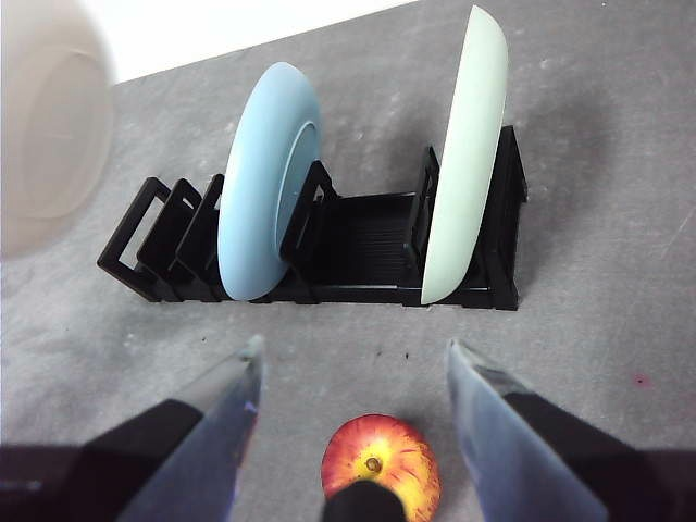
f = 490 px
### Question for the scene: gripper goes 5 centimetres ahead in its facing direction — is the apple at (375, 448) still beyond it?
Yes.

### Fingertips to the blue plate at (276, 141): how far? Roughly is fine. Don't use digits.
Twenty-four centimetres.

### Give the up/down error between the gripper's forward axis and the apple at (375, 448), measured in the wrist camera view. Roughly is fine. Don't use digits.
Down by fourteen centimetres.

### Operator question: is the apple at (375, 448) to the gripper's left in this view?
No.

